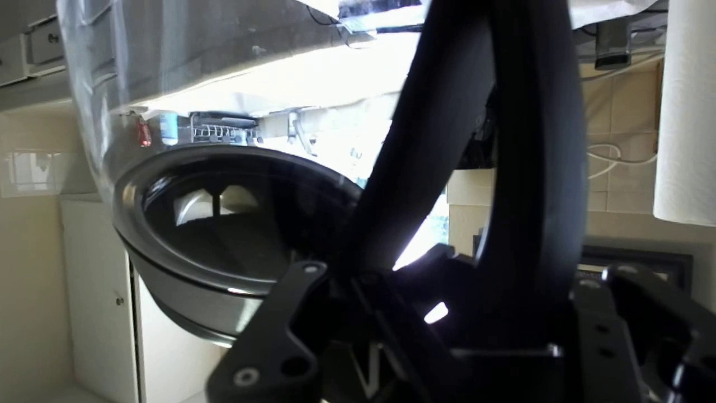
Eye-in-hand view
(1) Depth of the surface at (620, 358) from the viewer? Measure in millimeters.
Solution: 80
(2) From the camera, how far is the surface at (672, 31)? Measure in millimeters.
Solution: 448
(3) Estimate the camera's range to the surface at (621, 336). Measure in millimeters.
Solution: 86
